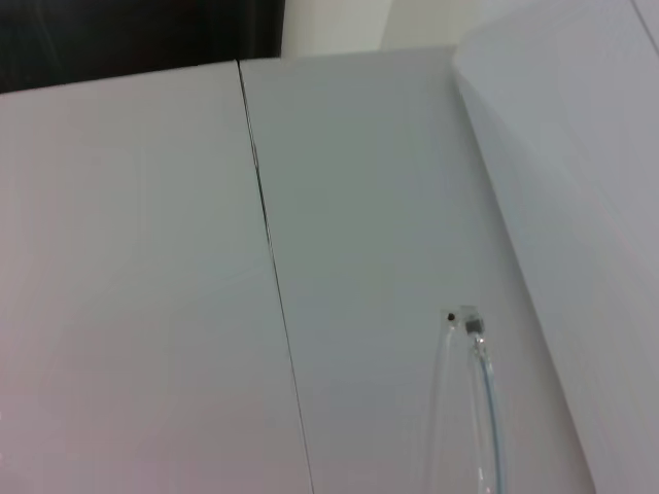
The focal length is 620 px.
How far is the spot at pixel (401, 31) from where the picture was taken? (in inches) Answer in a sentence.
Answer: From where the picture was taken, the spot at pixel (401, 31) is about 49.9 inches away.
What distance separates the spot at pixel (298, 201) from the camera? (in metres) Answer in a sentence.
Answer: In this image, the depth of the spot at pixel (298, 201) is roughly 0.889 metres.
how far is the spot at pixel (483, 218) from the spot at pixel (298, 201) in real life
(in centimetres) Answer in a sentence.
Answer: The real-world distance between the spot at pixel (298, 201) and the spot at pixel (483, 218) is approximately 26.7 centimetres.
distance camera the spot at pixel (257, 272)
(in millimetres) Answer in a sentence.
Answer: The camera is separated from the spot at pixel (257, 272) by 889 millimetres.
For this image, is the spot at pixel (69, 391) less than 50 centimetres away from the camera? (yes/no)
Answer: no
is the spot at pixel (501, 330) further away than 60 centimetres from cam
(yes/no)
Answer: yes
